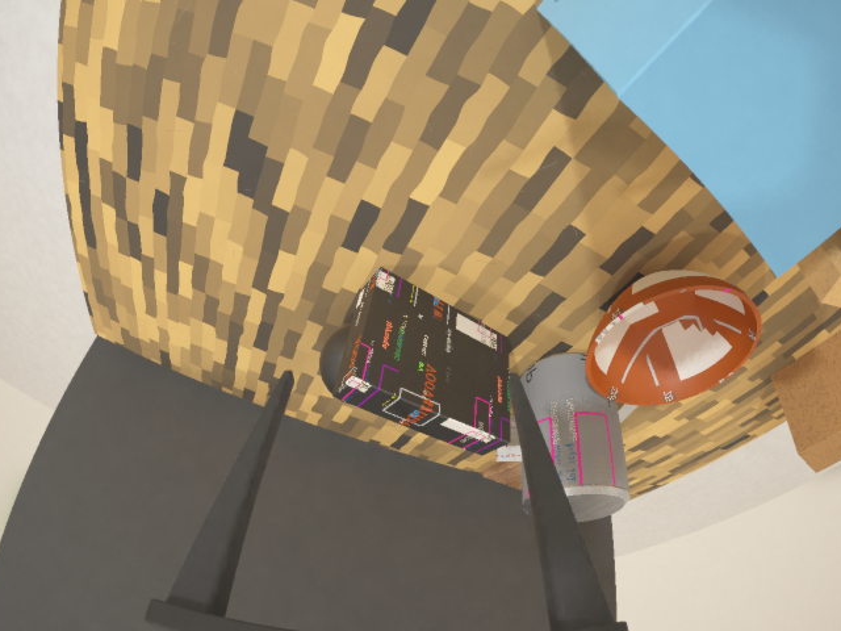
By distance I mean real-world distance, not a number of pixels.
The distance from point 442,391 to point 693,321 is 178 mm.
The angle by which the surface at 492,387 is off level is 90 degrees.
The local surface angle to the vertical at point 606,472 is 0 degrees.
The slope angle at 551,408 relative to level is 90 degrees.
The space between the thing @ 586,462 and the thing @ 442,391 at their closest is 32 mm.
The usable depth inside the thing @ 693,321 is 43 mm.
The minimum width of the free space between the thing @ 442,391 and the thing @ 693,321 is 50 mm.
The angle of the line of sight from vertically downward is 48 degrees.
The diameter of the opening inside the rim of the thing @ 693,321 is 108 mm.
